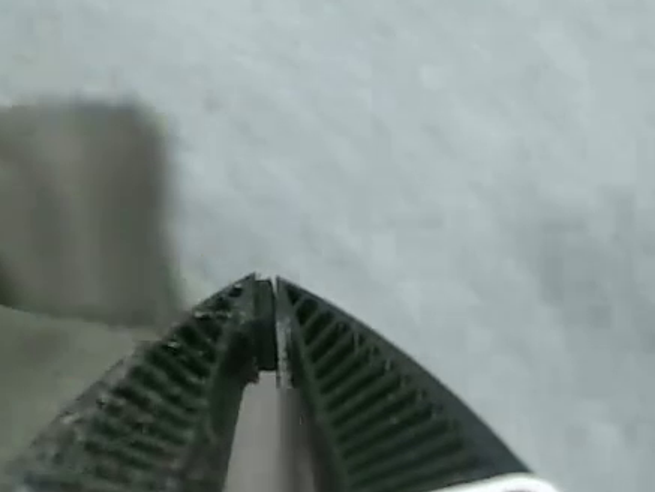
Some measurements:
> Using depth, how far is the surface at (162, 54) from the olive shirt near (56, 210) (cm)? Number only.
7.0
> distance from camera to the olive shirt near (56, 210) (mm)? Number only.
229
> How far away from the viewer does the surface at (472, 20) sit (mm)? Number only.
252
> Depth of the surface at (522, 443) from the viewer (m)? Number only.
0.254
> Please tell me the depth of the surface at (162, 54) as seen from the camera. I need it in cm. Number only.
25.1
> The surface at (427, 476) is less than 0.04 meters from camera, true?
No
